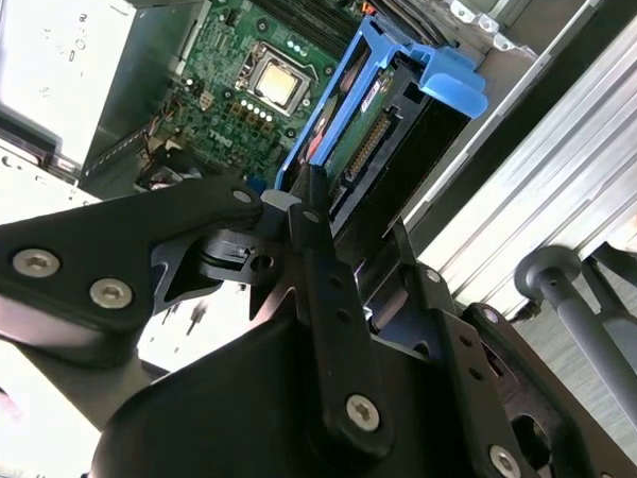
**From the camera's point of view, is the spot at pixel column 381, row 108 or the spot at pixel column 164, row 92 farther away? Use a full sentence.**
Ranking the spot at pixel column 164, row 92 and the spot at pixel column 381, row 108 by depth, the farther comes out as the spot at pixel column 164, row 92.

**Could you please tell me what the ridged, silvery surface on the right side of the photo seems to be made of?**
It seems to be made of metal.

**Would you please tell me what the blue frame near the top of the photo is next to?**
The blue frame is next to a green circuit board.

**How far into the scene is the spot at column 388, row 124, counting from the camera? Use a full sentence.**
From the lens, the spot at column 388, row 124 is about 12.8 cm away.

**Taking the spot at pixel column 24, row 334 as the closer one, how much farther is the spot at pixel column 319, row 246? Use a full sentence.**
The depth of the spot at pixel column 319, row 246 exceeds that of the spot at pixel column 24, row 334 by 4.0 cm.

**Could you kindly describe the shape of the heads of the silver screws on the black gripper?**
The silver screw heads are round.

